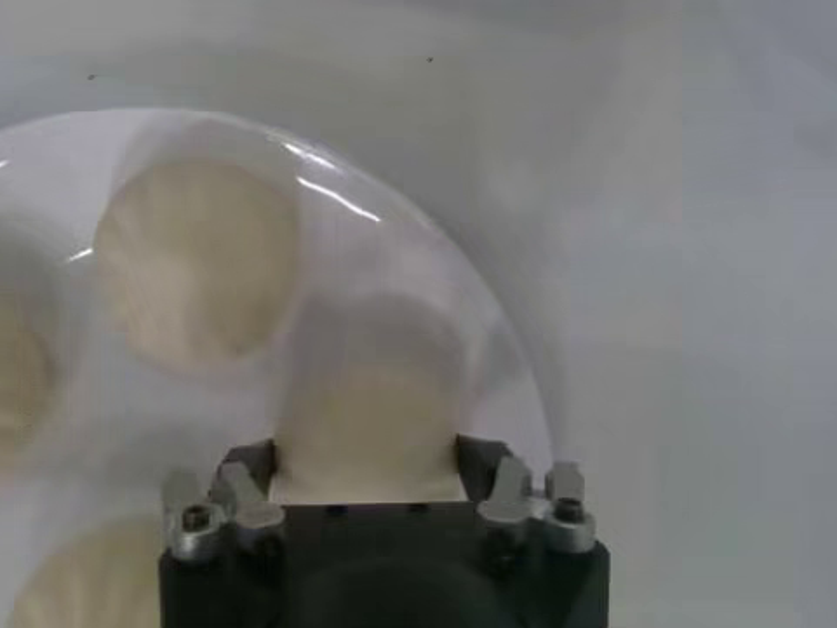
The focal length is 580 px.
Q: Determine whether the others is wider than 4 cm.
Options: No | Yes
A: Yes
Q: What depth would a depth sensor at the camera report for the others?
Options: 10.8 cm | 7.6 cm | 15.3 cm | 21.7 cm
A: 21.7 cm
